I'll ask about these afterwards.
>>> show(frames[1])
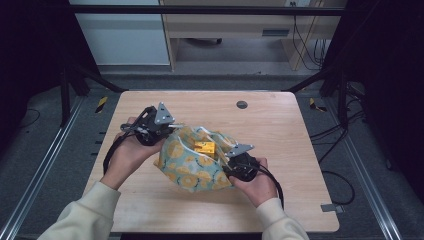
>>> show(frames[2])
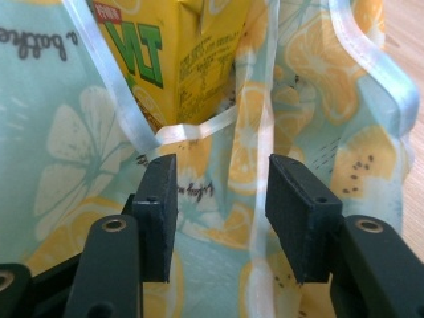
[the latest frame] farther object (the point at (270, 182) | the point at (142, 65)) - The point at (142, 65).
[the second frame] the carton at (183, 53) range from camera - 11.6 cm.
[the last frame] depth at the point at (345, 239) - 6.9 cm.
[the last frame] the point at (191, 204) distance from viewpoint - 16.1 cm.
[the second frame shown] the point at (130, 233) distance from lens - 6.5 cm.
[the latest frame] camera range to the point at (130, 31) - 12.6 cm.
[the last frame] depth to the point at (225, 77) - 15.9 cm.
